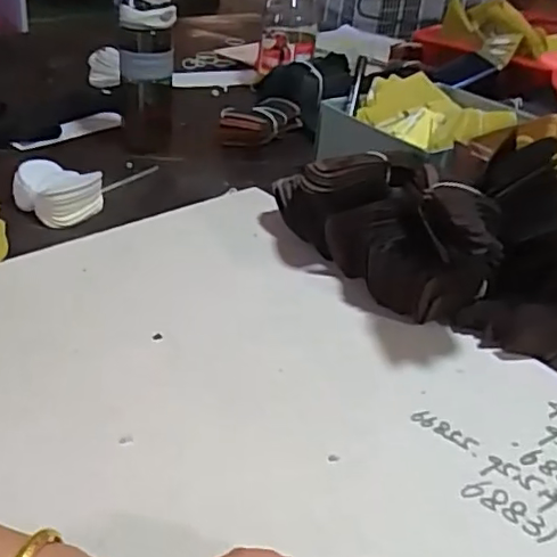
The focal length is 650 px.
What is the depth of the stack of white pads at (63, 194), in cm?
79.8
